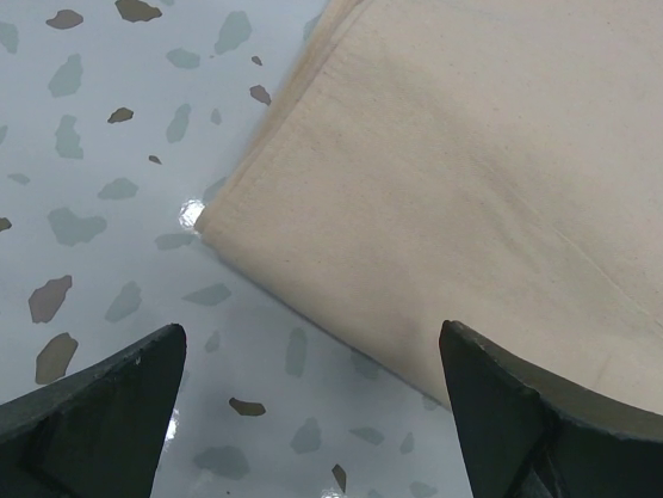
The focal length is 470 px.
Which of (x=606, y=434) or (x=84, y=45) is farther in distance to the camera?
(x=84, y=45)

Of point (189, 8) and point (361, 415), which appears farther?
point (189, 8)

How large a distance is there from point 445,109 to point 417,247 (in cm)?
6.1

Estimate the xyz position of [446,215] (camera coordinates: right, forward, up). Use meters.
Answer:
(0.048, 0.191, 0.014)

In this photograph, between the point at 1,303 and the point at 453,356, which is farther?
the point at 1,303

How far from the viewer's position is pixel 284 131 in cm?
19.6

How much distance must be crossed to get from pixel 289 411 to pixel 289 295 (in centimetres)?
4.5

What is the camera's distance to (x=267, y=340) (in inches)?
7.19

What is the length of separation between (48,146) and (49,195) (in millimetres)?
20

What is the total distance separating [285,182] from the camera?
0.630 feet

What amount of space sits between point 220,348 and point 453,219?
0.352ft

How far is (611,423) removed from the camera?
2.71 inches

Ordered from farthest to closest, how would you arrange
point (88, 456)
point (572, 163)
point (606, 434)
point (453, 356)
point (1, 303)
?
1. point (572, 163)
2. point (1, 303)
3. point (453, 356)
4. point (88, 456)
5. point (606, 434)

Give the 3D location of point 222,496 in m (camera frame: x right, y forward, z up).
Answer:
(-0.041, 0.173, -0.093)

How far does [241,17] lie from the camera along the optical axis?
20.3 cm

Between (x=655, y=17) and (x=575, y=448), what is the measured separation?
237 mm

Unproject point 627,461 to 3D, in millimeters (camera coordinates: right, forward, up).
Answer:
(37, 56, -26)

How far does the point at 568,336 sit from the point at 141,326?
171mm

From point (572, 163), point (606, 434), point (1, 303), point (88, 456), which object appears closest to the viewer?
point (606, 434)

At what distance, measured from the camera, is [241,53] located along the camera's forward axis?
200 mm

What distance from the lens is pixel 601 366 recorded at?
0.185 m

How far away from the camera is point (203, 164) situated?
0.628 ft

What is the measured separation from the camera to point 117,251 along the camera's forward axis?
0.183 m
